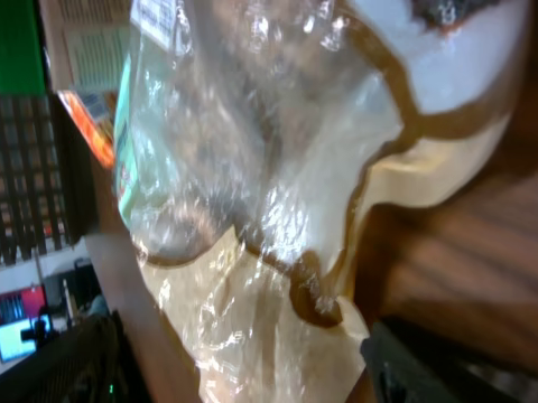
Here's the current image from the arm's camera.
Figure out the three-component gripper-frame offset to the green lid located at 7,17. Give it in centimeters.
11.7 cm left, 7.9 cm up, 12.5 cm forward
